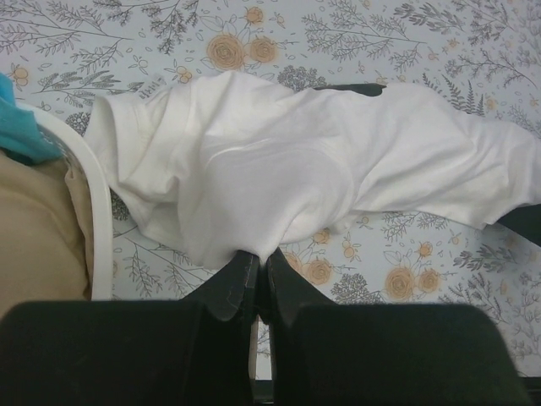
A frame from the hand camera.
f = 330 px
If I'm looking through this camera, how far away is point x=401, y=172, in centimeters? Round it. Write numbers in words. thirty-four centimetres
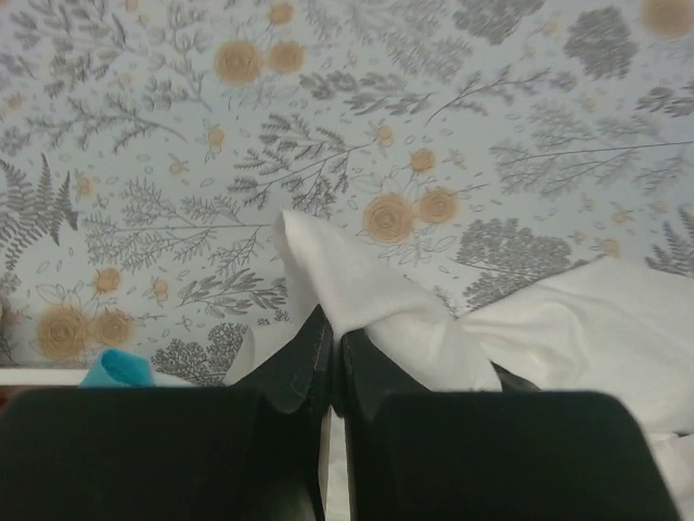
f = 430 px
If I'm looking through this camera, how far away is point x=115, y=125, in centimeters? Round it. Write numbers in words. thirty-five centimetres
